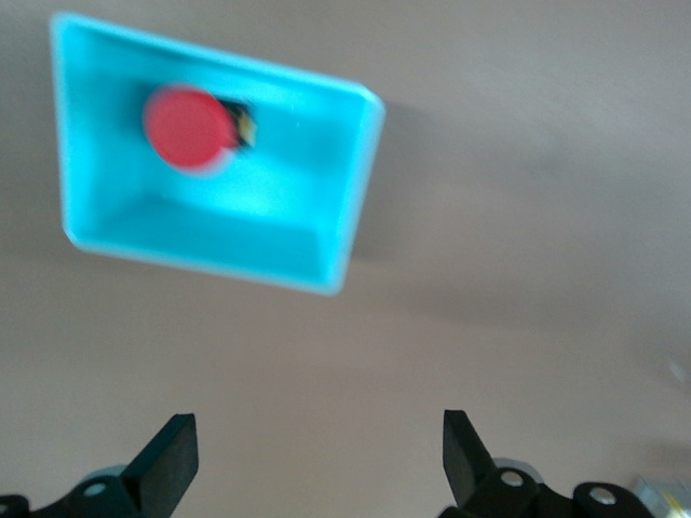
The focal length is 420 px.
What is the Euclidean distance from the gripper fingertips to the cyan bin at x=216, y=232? 0.15 m.
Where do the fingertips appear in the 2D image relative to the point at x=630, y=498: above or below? Above.
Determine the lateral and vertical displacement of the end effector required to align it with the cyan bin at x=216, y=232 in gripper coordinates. Left 0.07 m, then up 0.07 m.
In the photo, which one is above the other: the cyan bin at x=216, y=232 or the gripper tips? The cyan bin at x=216, y=232.
